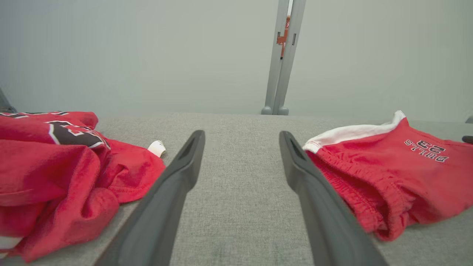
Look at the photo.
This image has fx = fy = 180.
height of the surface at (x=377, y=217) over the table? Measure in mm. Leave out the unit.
29
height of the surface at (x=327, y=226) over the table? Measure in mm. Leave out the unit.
119
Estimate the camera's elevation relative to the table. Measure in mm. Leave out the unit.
175
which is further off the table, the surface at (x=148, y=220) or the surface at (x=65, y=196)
surface at (x=148, y=220)
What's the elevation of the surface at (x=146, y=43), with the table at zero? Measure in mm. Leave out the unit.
90
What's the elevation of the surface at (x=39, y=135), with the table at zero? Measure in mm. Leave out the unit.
87
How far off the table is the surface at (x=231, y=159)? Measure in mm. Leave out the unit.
0
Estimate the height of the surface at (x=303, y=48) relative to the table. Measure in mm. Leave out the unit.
80
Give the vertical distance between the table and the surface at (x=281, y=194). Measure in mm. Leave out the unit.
0
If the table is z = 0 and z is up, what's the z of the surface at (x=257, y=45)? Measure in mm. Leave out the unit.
88
